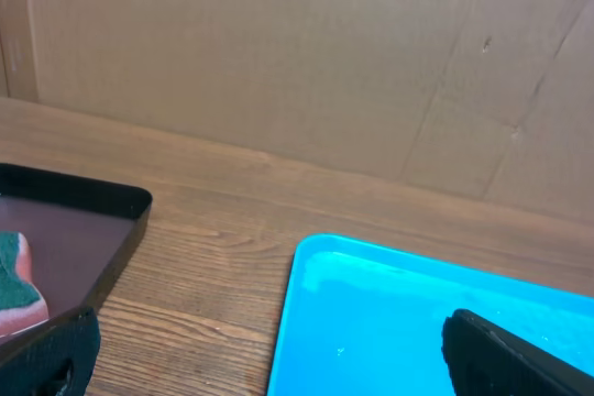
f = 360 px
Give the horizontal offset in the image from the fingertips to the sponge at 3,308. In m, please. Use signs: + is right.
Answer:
-0.183
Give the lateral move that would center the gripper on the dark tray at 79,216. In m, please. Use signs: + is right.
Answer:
-0.204
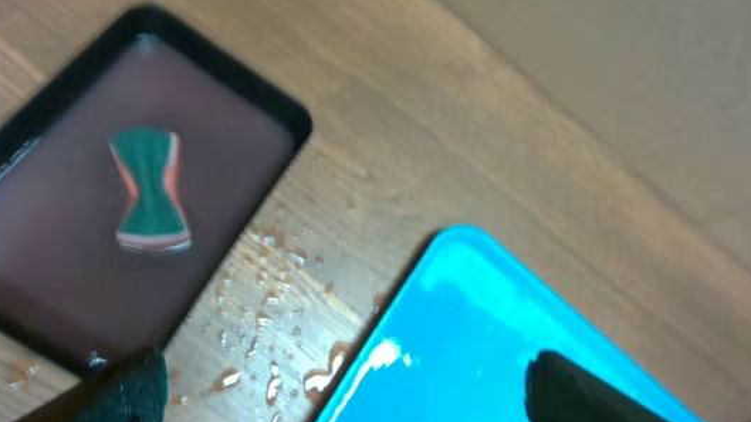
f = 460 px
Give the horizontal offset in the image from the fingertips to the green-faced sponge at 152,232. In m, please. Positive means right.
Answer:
-0.148
